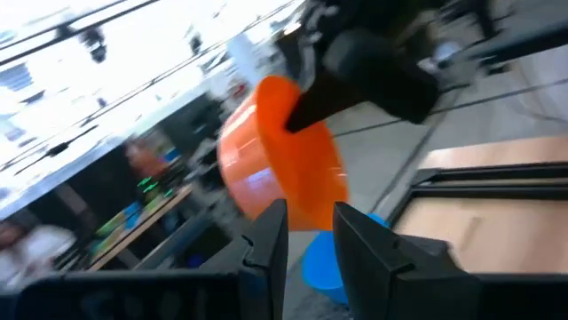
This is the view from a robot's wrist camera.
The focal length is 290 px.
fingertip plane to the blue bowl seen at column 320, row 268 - 21 cm
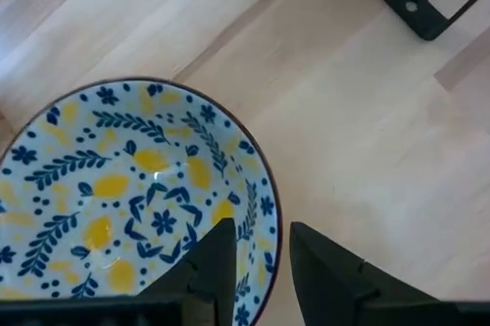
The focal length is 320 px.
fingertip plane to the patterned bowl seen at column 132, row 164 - 6 cm
